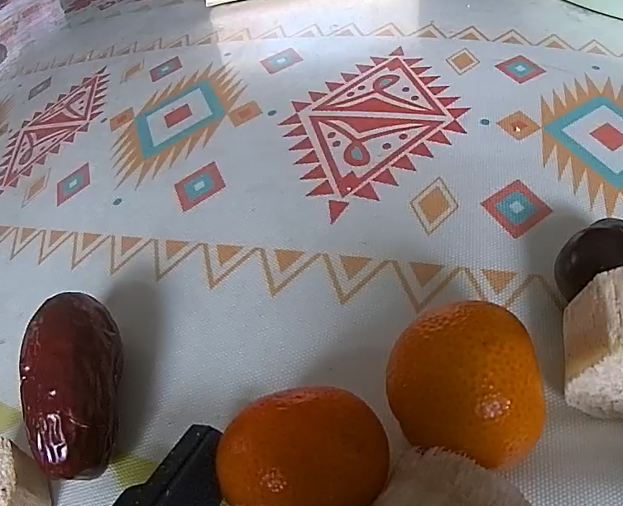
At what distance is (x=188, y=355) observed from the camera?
0.464 ft

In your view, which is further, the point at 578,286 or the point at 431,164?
the point at 431,164

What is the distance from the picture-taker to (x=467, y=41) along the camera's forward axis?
224mm

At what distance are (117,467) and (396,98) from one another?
0.167 m

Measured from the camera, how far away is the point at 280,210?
0.170m

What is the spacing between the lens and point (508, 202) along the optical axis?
15.3cm

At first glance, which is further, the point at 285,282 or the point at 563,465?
the point at 285,282

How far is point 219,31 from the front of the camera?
11.08 inches

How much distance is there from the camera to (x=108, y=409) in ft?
0.392

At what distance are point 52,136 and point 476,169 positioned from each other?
219mm

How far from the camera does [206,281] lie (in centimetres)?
15.8

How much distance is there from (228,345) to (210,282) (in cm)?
2.5

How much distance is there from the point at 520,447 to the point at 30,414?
0.386ft

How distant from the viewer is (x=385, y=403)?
0.394ft

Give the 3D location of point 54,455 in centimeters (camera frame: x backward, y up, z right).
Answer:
(-10.9, -4.7, -6.8)

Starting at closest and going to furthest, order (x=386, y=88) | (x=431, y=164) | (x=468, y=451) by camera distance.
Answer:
(x=468, y=451) < (x=431, y=164) < (x=386, y=88)

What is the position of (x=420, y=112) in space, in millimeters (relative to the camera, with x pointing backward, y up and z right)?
(-191, 55, 41)
